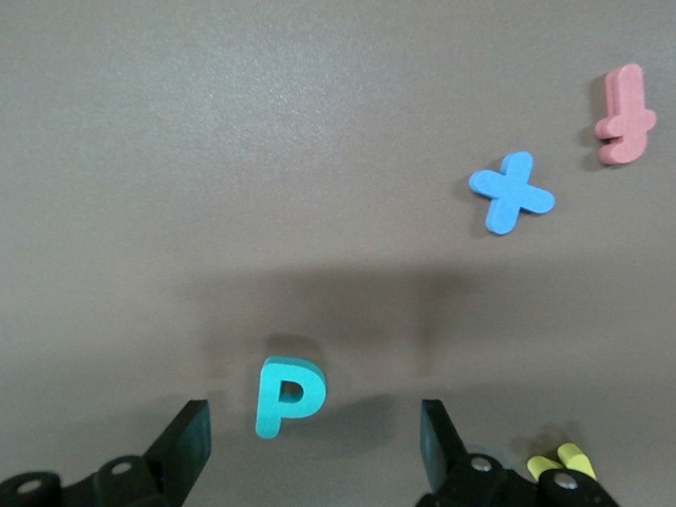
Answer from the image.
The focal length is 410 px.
From the lens, the point at 389,244 is about 0.156 m away.
The picture puts the point at 333,368 at a depth of 0.163 m.
The picture puts the point at 622,251 at a depth of 0.156 m.
The distance between the camera and the point at 280,238 comes out to 0.156 m.
The camera sees the point at 397,380 at a depth of 0.163 m.
From the viewpoint of this photo, the point at 322,93 is 0.149 m away.
The distance between the lens and the point at 461,73 is 0.147 m.
